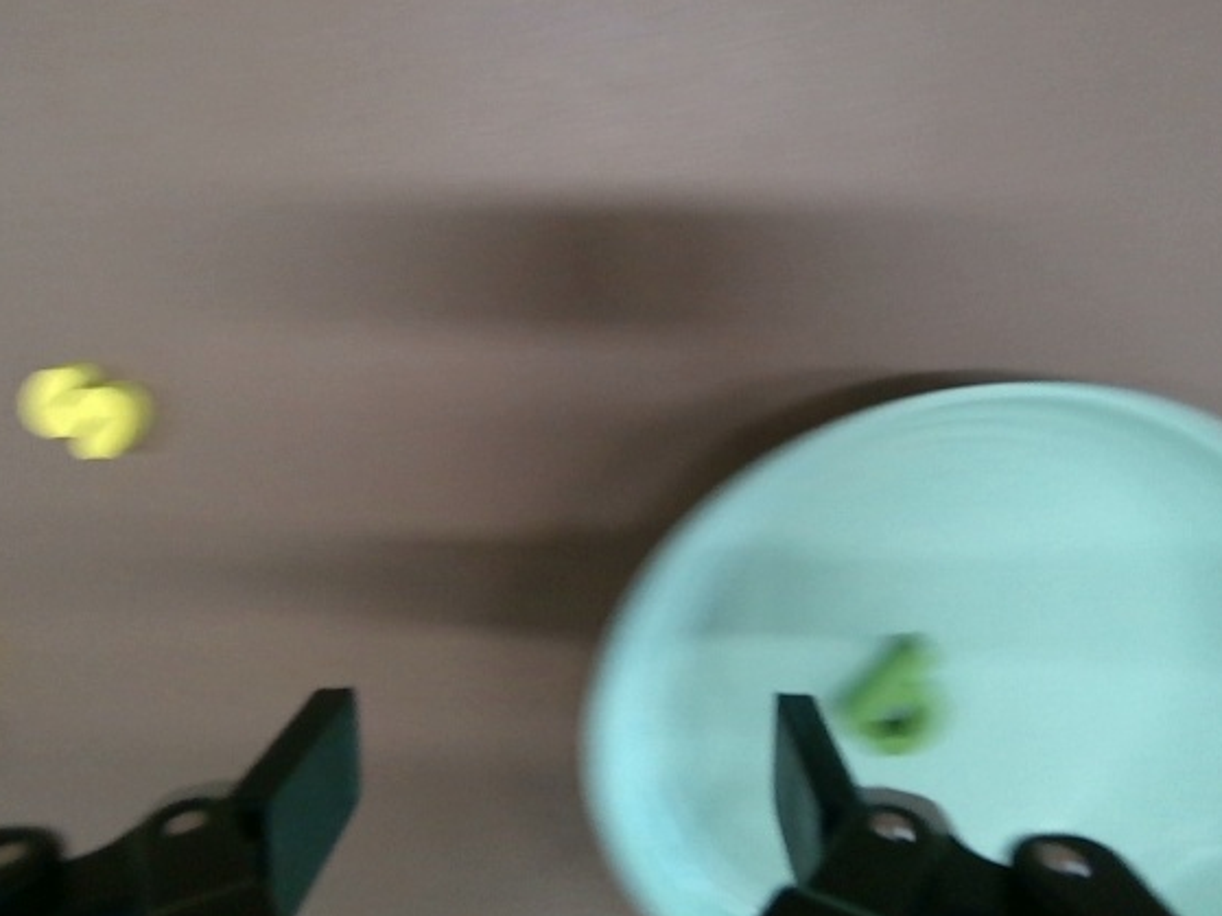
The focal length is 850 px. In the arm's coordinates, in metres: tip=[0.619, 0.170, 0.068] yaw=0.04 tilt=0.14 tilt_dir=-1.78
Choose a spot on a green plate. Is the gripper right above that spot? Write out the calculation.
Green plate: at (1015, 549)
Spot straight below the gripper: (594, 574)
Gap right in the image: about 0.111 m
Gap up in the image: about 0.009 m
Image right, in the arm's axes = (cos(yaw), sin(yaw)) = (cos(0.04), sin(0.04)) = (0.999, 0.040)
Image up, in the arm's axes = (-sin(yaw), cos(yaw)) = (-0.040, 0.999)
Move = gap right * image right + gap up * image up = 0.111 * (0.999, 0.040) + 0.009 * (-0.040, 0.999) = (0.111, 0.013) m
Goal = tip + move = (0.619, 0.170) + (0.111, 0.013) = (0.730, 0.183) m
Length of the move = sqrt(0.111^2 + 0.013^2) = 0.112 m
Lined up (within 0.02 m)? 0.112 >= 0.02, so no
